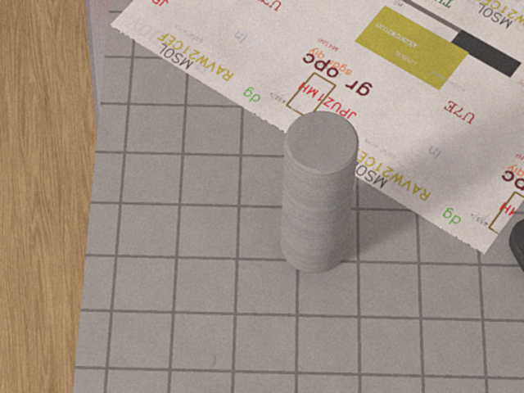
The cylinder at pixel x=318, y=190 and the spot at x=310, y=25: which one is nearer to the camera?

cylinder at pixel x=318, y=190

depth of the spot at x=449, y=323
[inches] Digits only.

24.0

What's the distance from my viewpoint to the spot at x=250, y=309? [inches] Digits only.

24.1

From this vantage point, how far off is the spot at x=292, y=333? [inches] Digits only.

23.9

